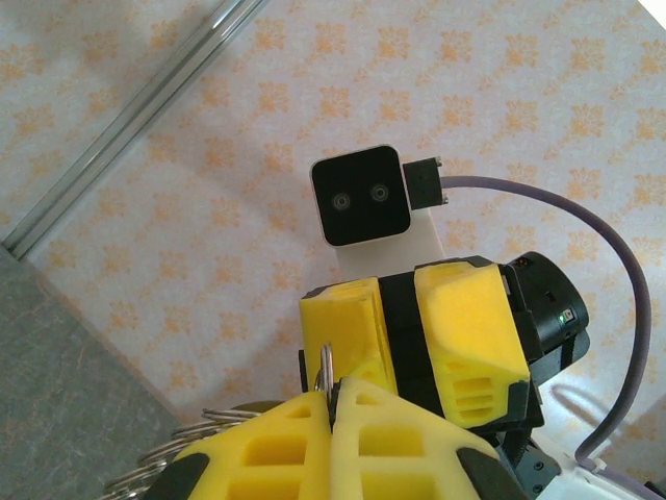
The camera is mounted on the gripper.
<question>What's the range from the camera to point (106, 149)? [inches] Leave out the unit.</question>
<answer>24.9</answer>
<question>Measure the straight-line distance from point (456, 101) to point (106, 149). [inches] Leave out the unit.</question>
<answer>21.4</answer>
<question>What's the distance from my viewpoint to point (164, 239)? [inches] Leave out the unit.</question>
<answer>26.3</answer>
